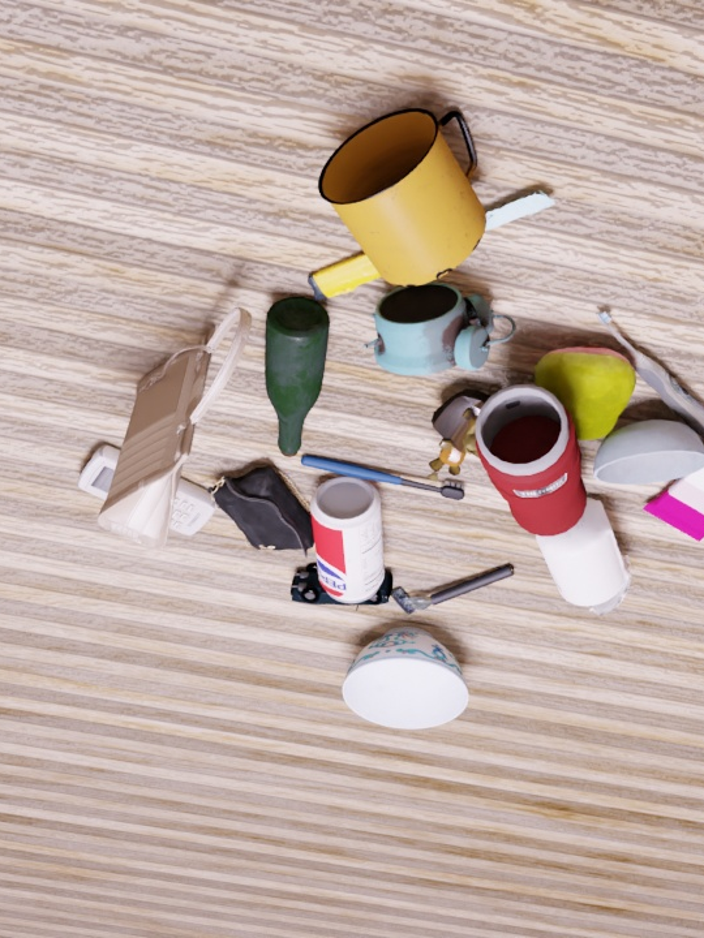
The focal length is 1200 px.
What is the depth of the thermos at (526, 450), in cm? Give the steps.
Opposite edges: (499, 390), (569, 530)
True size across the line of sight ≈ 14.1 cm
Size in the image = √((569 − 499)² + (530 − 390)²) = 157 px
Depth = focal length × true size / size in the image = 1200 × 14.1 / 157 = 107.8 cm
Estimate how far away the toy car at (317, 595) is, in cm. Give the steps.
Opposite edges: (291, 582), (392, 591)
True size across the line of sight ≈ 11.2 cm
Size in the image = √((392 − 291)² + (591 − 582)²) = 101 px
Depth = focal length × true size / size in the image = 1200 × 11.2 / 101 = 133.1 cm
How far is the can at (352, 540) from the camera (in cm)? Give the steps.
Opposite edges: (343, 476), (351, 603)
True size across the line of sight ≈ 13.1 cm
Size in the image = √((351 − 343)² + (603 − 476)²) = 127 px
Depth = focal length × true size / size in the image = 1200 × 13.1 / 127 = 123.8 cm
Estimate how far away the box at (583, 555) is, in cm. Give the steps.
Opposite edges: (588, 498), (603, 613)
True size across the line of sight ≈ 11.9 cm
Size in the image = √((603 − 588)² + (613 − 498)²) = 116 px
Depth = focal length × true size / size in the image = 1200 × 11.9 / 116 = 123.1 cm
